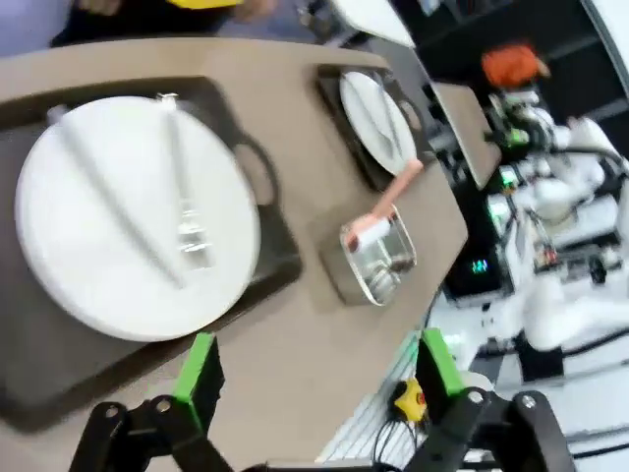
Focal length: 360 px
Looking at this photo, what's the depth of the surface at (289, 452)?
14.9 in or so.
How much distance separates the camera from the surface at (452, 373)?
4.3 in.
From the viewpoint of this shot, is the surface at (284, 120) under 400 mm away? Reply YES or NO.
NO
